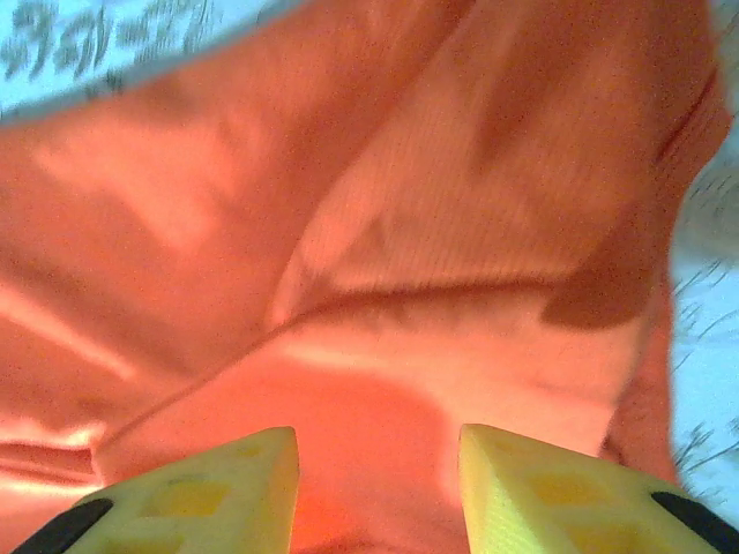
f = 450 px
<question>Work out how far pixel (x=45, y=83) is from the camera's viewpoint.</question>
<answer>15.1 centimeters</answer>
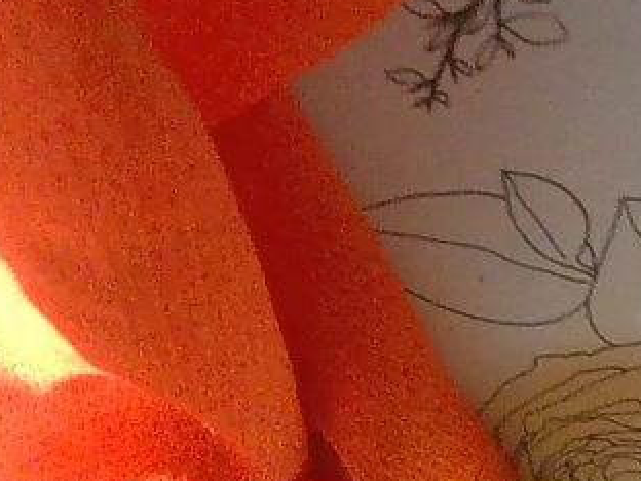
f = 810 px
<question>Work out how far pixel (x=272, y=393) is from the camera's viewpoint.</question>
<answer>8.0 centimeters</answer>
